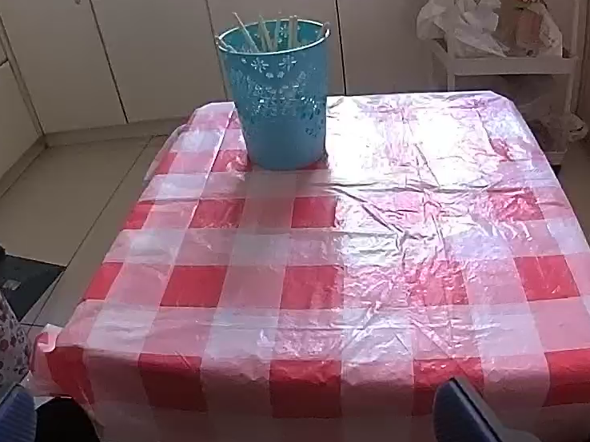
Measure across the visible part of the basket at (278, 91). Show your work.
Real span: about 11.0 cm
Opposite edges: (234, 101), (327, 91)
Apparent span = sqrt((327 - 234)^2 + (101 - 91)^2) = 94 px
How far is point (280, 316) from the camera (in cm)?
41.7
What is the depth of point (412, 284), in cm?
41.9
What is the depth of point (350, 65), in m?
1.345
